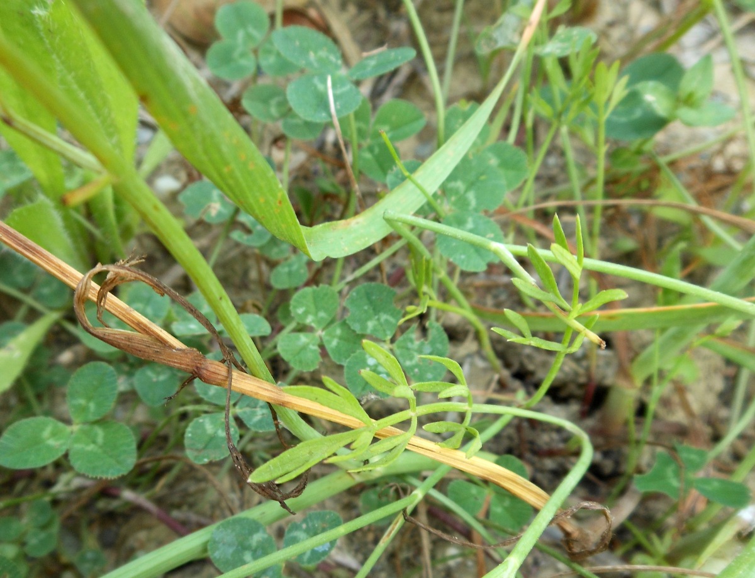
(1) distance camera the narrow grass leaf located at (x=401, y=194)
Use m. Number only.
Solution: 0.162
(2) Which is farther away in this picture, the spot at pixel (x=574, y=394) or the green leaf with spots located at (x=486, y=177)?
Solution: spot at pixel (x=574, y=394)
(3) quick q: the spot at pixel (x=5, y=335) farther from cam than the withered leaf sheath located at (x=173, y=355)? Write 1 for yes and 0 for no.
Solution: 1
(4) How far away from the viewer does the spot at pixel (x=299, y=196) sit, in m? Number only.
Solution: 0.216
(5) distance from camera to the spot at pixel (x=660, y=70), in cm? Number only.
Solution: 23.3
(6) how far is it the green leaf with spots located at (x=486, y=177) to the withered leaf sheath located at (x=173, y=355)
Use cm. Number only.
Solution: 8.3
